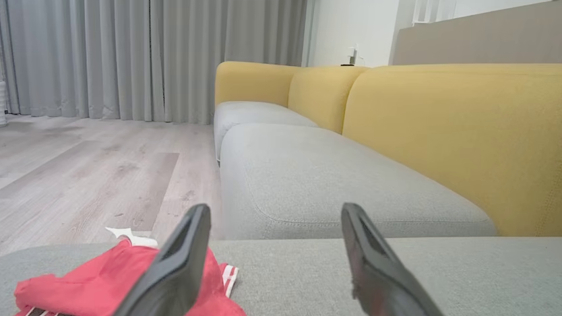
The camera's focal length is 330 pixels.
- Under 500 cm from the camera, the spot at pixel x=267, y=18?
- yes
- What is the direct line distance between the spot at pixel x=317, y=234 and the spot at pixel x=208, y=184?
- 1215 mm
